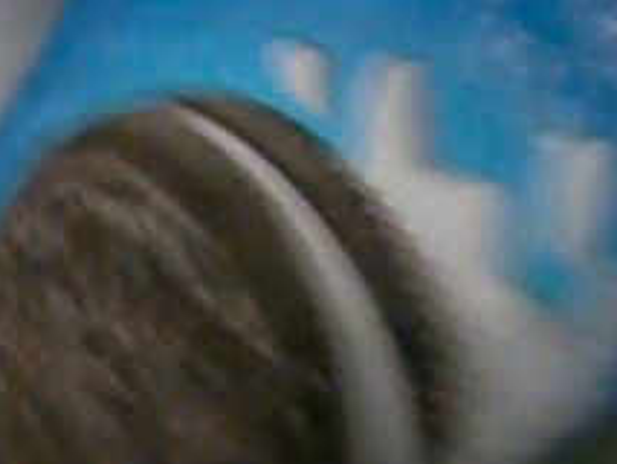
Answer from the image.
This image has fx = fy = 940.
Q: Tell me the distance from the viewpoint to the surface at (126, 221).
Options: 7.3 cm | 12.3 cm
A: 7.3 cm
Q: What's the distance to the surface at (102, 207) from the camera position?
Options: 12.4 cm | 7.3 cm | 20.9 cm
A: 7.3 cm
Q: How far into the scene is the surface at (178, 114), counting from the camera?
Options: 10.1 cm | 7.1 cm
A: 7.1 cm
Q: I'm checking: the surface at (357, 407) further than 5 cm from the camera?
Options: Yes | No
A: Yes
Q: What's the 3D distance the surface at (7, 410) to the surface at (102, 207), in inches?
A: 0.8 in
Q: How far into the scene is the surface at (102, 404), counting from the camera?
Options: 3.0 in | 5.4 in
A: 3.0 in
